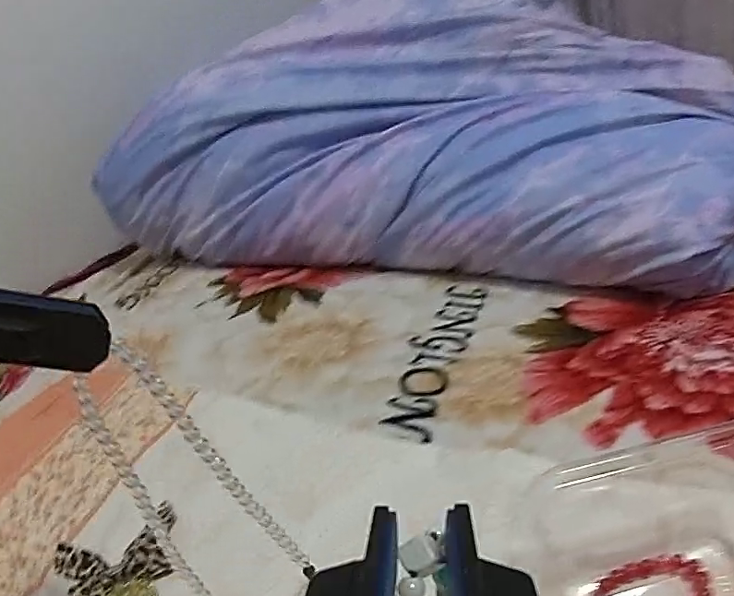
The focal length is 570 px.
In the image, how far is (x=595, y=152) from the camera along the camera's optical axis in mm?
540

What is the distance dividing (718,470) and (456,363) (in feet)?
0.77

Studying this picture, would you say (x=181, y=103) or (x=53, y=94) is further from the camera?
(x=53, y=94)

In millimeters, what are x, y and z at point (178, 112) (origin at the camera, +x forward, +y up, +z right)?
(725, 262, -261)

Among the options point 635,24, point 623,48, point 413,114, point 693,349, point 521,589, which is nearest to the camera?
point 521,589

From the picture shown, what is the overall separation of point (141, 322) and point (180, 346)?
0.313ft

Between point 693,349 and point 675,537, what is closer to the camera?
point 675,537

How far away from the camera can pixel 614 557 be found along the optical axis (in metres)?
0.27

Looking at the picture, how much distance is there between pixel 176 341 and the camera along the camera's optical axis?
605mm

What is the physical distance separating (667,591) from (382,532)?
237 millimetres

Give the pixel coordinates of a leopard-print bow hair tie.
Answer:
(113, 572)

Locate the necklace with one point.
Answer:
(200, 452)

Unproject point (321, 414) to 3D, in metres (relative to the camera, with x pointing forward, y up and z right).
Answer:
(0.448, -0.093, -0.037)

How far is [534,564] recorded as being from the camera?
0.935ft

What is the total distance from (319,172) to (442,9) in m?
0.35

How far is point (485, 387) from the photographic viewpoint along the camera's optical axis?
1.443 feet

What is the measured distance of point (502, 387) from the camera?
0.43 meters

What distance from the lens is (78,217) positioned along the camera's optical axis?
35.24 inches

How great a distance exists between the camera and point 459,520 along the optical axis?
110 mm
